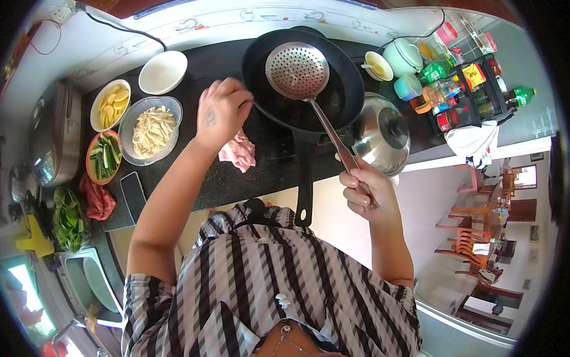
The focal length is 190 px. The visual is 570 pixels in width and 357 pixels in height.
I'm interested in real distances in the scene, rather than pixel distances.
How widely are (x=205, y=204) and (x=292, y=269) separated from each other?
0.370 m

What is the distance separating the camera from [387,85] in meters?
0.733

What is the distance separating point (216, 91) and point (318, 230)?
132.0cm

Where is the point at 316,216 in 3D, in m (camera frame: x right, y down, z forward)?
(0.238, 0.283, 1.374)

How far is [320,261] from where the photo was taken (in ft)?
0.763

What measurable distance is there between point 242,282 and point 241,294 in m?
0.016

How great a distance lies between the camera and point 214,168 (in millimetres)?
518

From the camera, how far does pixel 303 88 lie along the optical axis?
16.71 inches

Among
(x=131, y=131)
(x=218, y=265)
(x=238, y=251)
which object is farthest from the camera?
(x=131, y=131)

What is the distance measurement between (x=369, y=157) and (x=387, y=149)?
8.7cm

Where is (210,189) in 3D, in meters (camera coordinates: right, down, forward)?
(-0.212, 0.031, 0.509)

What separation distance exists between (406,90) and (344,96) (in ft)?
1.291

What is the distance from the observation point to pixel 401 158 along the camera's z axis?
66.6 centimetres

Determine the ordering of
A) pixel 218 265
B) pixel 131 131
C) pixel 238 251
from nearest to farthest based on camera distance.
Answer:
pixel 218 265
pixel 238 251
pixel 131 131

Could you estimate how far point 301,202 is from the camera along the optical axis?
0.384 m

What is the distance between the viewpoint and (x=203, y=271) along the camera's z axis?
18.8 centimetres

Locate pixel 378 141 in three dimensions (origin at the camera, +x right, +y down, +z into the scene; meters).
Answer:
(0.347, -0.135, 0.631)

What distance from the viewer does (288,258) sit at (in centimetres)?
23.5

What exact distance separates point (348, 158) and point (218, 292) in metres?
0.285

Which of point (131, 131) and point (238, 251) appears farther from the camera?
point (131, 131)

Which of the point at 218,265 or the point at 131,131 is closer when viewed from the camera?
the point at 218,265

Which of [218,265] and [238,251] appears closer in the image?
[218,265]

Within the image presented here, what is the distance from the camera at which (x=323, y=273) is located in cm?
21.8
